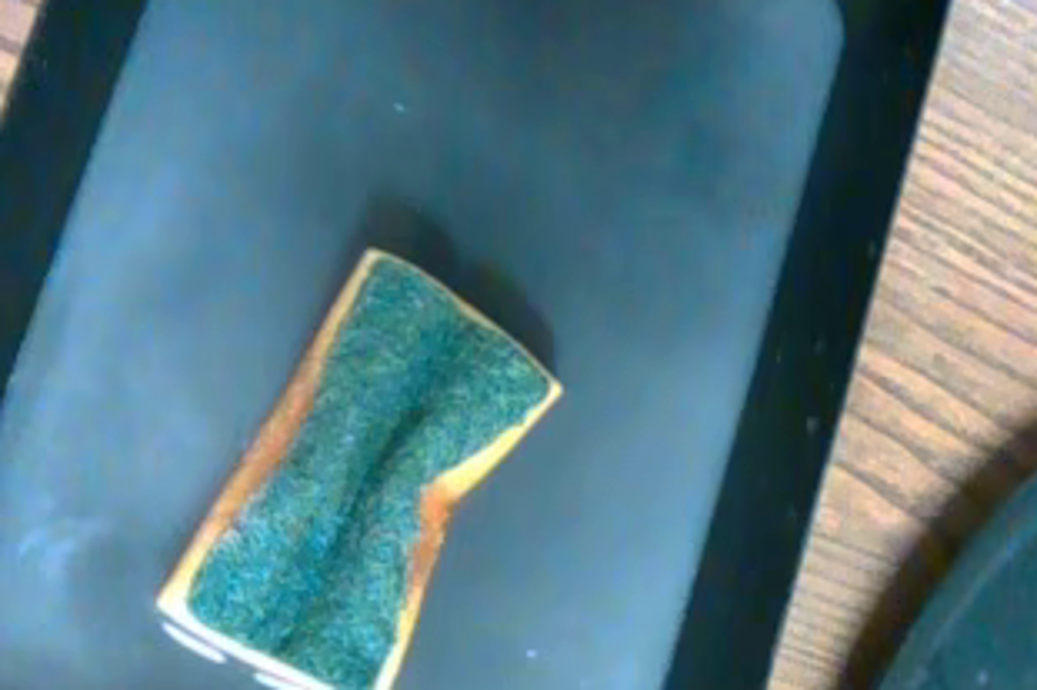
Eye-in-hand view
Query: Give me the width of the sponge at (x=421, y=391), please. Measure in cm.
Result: Approximately 4.6 centimeters.
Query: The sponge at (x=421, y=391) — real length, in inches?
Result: Around 3.6 inches long.
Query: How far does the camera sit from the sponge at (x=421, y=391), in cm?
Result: Close to 23.7 centimeters.
